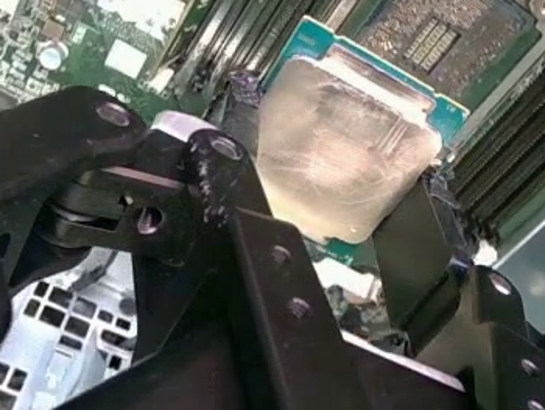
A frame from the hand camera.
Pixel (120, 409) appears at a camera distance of 0.063 m.
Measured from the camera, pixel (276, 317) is 0.075 m away.
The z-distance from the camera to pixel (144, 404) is 0.065 m.
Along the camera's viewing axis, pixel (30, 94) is 0.250 m out.
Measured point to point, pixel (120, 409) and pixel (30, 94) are 0.215 m apart.
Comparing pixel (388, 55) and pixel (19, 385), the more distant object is pixel (19, 385).
